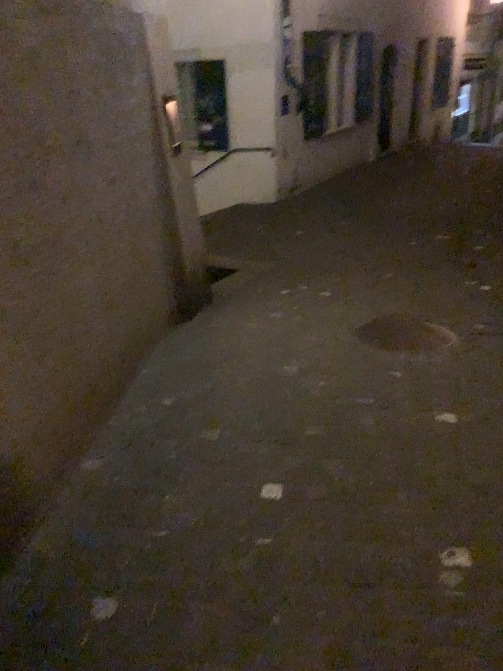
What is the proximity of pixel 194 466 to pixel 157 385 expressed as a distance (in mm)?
915

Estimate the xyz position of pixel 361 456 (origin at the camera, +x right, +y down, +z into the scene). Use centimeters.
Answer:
(51, 59, 258)

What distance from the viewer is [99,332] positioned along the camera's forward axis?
9.45 feet

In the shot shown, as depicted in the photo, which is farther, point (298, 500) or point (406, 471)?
point (406, 471)

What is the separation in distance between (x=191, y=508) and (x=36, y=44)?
1894 millimetres

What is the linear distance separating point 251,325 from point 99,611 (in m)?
2.89

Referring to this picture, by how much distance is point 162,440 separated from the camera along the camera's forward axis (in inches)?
107

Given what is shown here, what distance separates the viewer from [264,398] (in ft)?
10.4

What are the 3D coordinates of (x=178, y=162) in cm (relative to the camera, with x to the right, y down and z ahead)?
(-59, -134, 453)

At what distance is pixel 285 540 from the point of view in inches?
80.0

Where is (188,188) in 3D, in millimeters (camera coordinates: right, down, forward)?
(-525, -1185, 4754)

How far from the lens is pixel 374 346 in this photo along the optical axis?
156 inches

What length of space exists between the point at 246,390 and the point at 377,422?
78cm

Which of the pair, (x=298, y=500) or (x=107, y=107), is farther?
(x=107, y=107)

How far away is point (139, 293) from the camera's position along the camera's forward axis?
12.0 feet

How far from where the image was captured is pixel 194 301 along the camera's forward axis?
15.4 ft

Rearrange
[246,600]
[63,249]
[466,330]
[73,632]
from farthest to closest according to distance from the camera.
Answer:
[466,330] → [63,249] → [246,600] → [73,632]

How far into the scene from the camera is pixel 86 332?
8.81ft

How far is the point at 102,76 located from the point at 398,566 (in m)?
2.70

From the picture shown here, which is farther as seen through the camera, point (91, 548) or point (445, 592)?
point (91, 548)

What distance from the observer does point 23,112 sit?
205 cm

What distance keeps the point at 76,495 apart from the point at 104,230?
1393 millimetres

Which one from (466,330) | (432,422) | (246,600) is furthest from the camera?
(466,330)
